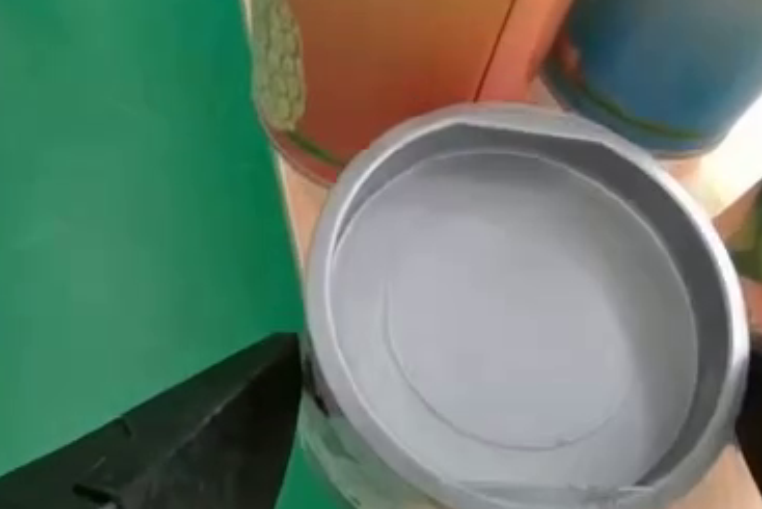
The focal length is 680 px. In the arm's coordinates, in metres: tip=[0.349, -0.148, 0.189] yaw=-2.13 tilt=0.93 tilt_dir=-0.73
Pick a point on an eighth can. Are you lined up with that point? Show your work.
Eighth can: at (522, 329)
Spot straight below the gripper: (531, 375)
Offset right in the image ≈ -0.004 m
Offset up in the image ≈ 0.003 m
Image right, in the arm's axes = (cos(yaw), sin(yaw)) = (cos(-2.13), sin(-2.13)) = (-0.531, -0.848)
Image up, in the arm's axes = (-sin(yaw), cos(yaw)) = (0.848, -0.531)
Move = offset right × image right + offset up × image up = -0.004 × (-0.531, -0.848) + 0.003 × (0.848, -0.531) = (0.005, 0.002) m
Target = tip + move = (0.349, -0.148) + (0.005, 0.002) = (0.354, -0.146) m
Distance to move = √(0.005² + 0.002²) = 0.005 m
Lined up (within 0.02 m)? 0.005 < 0.02, so yes
